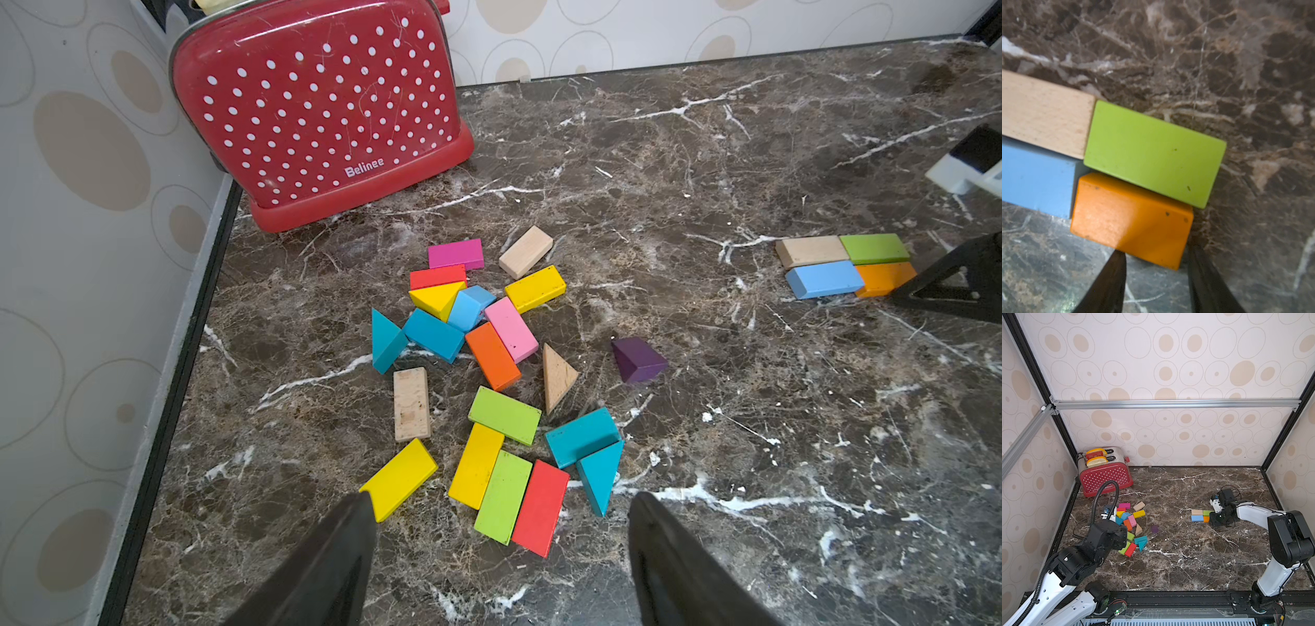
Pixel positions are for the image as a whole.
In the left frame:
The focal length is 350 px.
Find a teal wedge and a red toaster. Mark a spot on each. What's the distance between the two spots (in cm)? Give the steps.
Teal wedge: pixel (599, 471), depth ≈ 27.6 cm
Red toaster: pixel (325, 109), depth ≈ 33.6 cm
Offset in the image plane ≈ 38.9 cm
Depth offset = 33.6 - 27.6 = 6.0 cm
Distance = √(offset in the image plane² + depth offset²) = √(38.9² + 6.0²) = 39.4 cm
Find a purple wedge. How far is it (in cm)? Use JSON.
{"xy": [638, 358], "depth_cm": 31.4}
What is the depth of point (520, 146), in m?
0.478
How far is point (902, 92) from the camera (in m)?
0.492
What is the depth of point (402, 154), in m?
0.407
